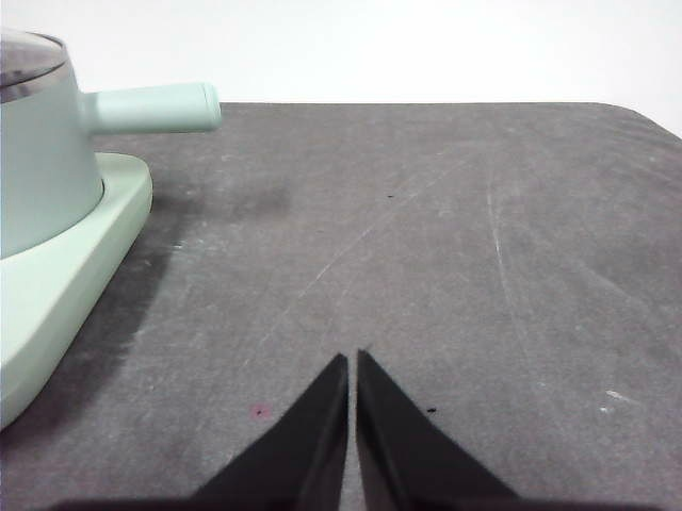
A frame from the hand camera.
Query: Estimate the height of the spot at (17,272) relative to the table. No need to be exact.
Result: Its height is 5 centimetres.
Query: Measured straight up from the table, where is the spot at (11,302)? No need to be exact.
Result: It's 5 centimetres up.
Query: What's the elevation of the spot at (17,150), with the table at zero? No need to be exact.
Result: Its height is 11 centimetres.
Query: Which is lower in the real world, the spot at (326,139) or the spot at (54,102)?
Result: It's the spot at (326,139).
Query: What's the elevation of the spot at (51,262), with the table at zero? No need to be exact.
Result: It's 5 centimetres up.
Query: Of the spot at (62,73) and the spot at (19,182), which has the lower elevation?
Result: It's the spot at (19,182).
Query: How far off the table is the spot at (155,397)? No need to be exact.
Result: It's 0 centimetres up.
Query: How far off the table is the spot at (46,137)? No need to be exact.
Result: Its height is 11 centimetres.
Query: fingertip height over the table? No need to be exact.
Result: The tips are 11 centimetres up.
